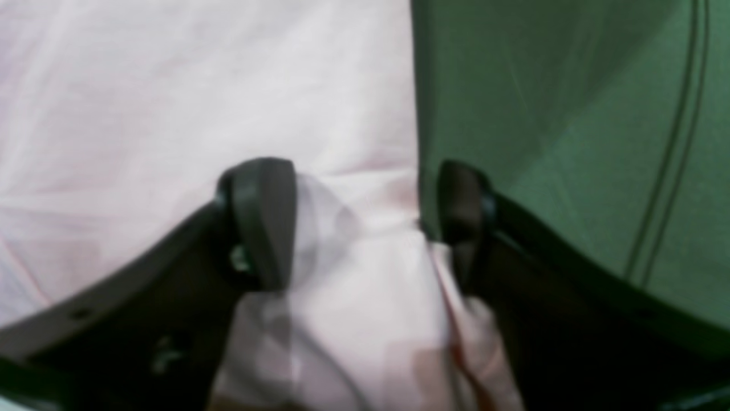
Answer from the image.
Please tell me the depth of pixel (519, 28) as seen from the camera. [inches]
4.4

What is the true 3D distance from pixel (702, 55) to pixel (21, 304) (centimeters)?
26.7

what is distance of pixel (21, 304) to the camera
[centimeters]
11.6

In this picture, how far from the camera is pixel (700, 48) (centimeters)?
10.9

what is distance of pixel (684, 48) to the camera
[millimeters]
109

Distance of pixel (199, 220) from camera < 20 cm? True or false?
True

